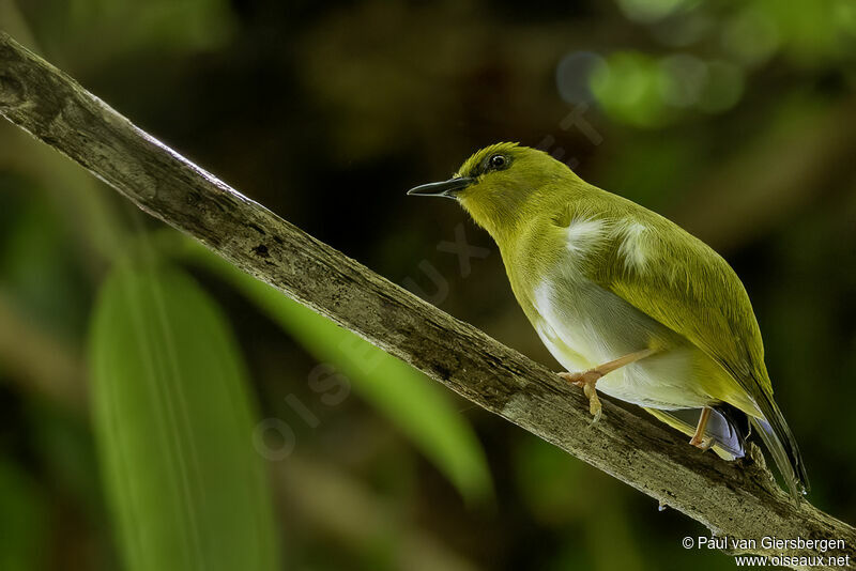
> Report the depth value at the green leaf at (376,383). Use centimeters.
Looks like 37.1 centimetres.
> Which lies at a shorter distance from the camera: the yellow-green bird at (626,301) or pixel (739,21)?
The yellow-green bird at (626,301) is the nearer one.
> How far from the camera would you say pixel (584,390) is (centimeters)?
Close to 29.0 centimetres.
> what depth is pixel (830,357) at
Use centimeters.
48.7 centimetres.
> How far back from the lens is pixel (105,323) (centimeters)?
Around 34.6 centimetres.
